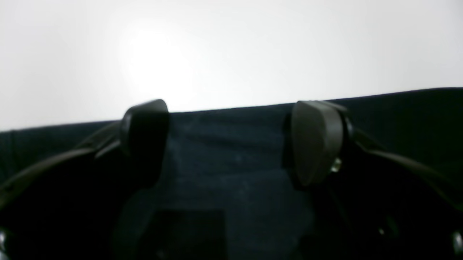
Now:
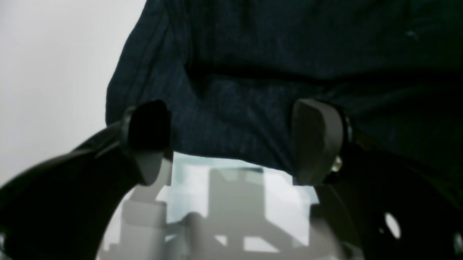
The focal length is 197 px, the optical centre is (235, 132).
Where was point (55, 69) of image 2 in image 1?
out of view
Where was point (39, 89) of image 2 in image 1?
out of view
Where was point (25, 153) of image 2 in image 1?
out of view
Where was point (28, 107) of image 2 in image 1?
out of view
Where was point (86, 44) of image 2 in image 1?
out of view
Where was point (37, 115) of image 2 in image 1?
out of view
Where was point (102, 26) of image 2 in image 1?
out of view
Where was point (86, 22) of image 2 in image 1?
out of view
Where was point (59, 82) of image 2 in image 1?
out of view
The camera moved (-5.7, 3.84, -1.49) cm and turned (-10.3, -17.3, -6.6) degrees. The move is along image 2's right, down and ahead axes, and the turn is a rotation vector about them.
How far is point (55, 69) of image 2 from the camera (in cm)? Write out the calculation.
Same point in image 1: out of view, so can't triangulate
Estimated depth ≈ 14.7 cm
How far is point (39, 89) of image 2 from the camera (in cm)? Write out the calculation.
Same point in image 1: out of view, so can't triangulate
Estimated depth ≈ 14.9 cm
